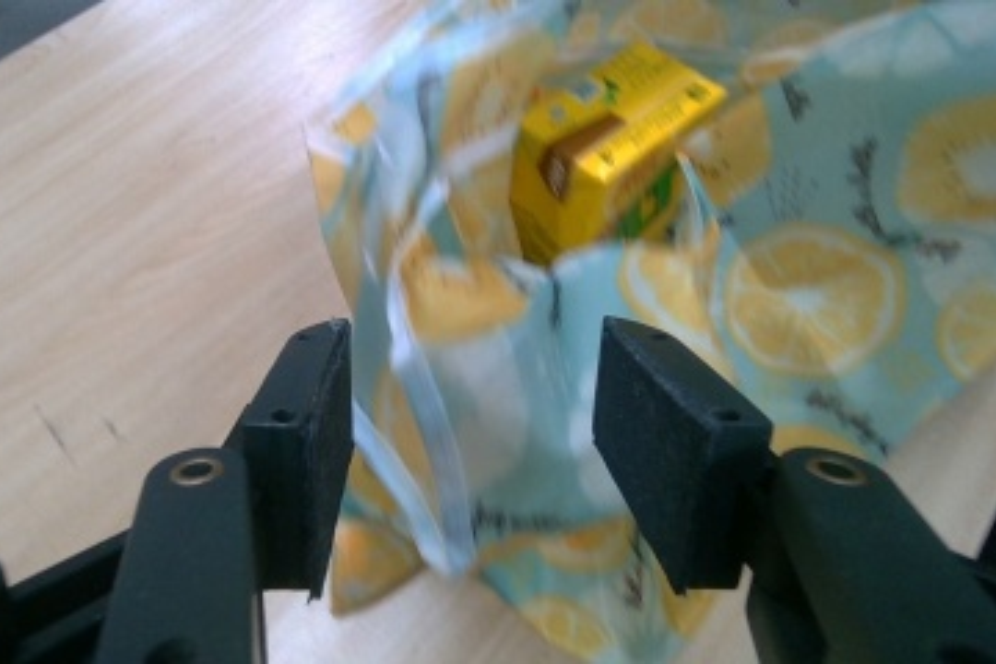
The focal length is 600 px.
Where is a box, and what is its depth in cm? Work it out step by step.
Pixel: (596, 186)
Endpoints: (561, 252), (649, 49)
Size in the image = sqrt((649 - 561)^2 + (252 - 49)^2) = 221 px
Actual size ≈ 7.7 cm
Depth = focal length * actual size / size in the image = 600 * 7.7 / 221 = 20.9 cm
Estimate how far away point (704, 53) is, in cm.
21.9
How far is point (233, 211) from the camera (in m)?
0.334
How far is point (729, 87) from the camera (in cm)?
20.5
